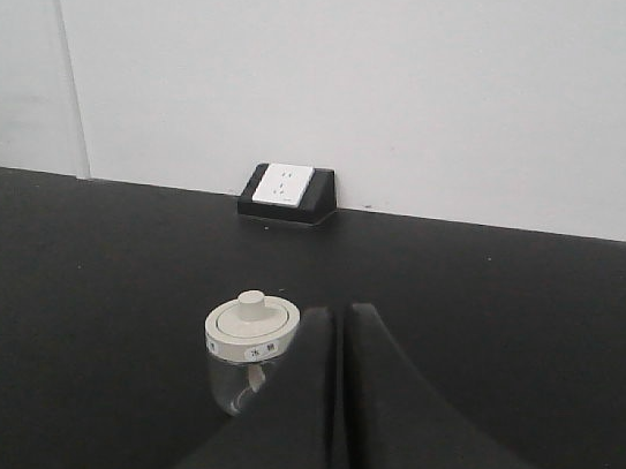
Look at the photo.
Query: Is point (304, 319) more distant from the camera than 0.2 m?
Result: No.
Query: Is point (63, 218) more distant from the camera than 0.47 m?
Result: Yes.
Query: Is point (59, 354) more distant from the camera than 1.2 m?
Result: No.
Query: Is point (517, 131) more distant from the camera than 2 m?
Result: No.
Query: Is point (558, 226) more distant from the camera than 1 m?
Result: No.
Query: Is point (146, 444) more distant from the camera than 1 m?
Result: No.
